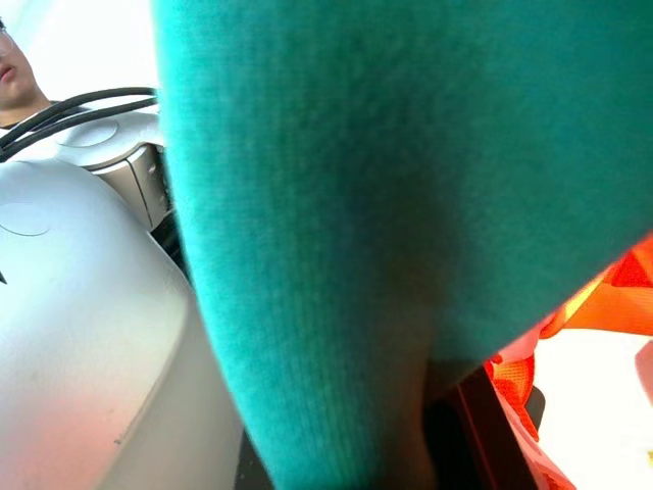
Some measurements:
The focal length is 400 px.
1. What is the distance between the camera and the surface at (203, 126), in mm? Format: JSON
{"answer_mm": 49}
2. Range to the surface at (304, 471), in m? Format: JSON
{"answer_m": 0.058}
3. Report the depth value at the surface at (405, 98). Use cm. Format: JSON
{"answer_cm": 5.1}
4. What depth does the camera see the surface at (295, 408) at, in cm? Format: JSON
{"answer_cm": 5.5}
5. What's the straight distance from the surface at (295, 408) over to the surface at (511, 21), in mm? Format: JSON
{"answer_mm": 56}
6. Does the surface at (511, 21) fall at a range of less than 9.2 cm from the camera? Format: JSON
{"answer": true}
